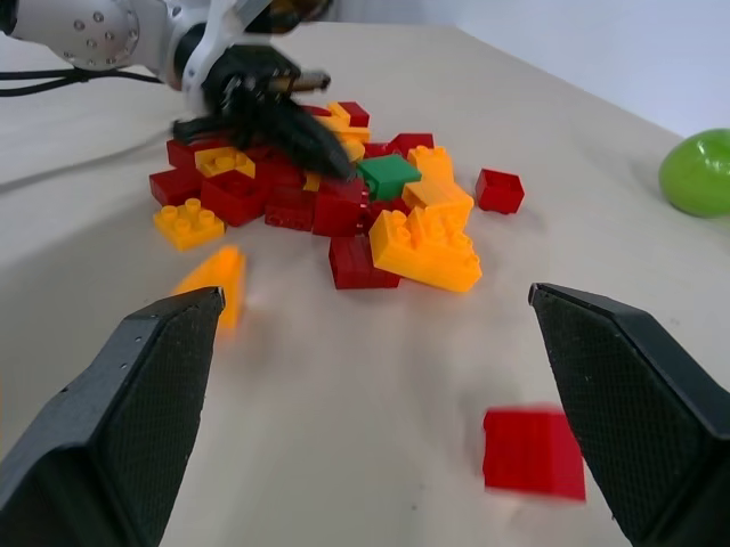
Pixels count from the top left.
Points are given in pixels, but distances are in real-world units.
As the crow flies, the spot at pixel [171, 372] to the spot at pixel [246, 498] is 116 millimetres.
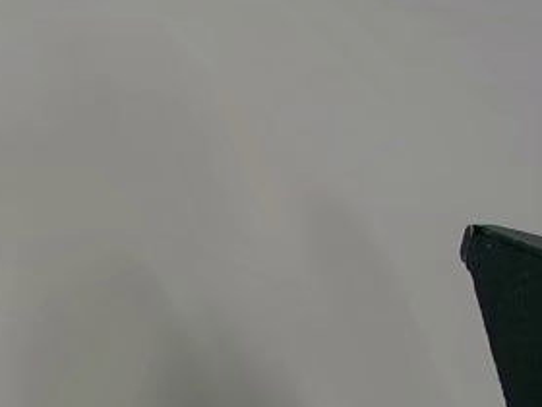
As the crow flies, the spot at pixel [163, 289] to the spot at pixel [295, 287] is 27 millimetres.
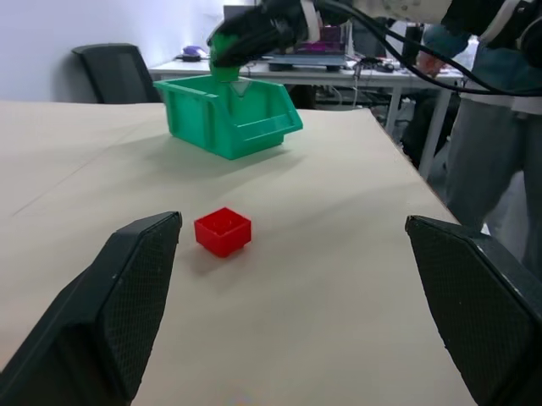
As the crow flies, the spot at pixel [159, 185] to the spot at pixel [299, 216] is 162 millimetres.
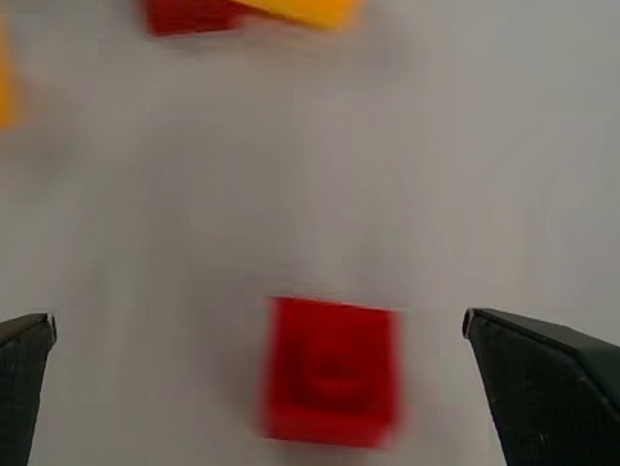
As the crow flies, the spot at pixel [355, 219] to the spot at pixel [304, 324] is 57 millimetres.
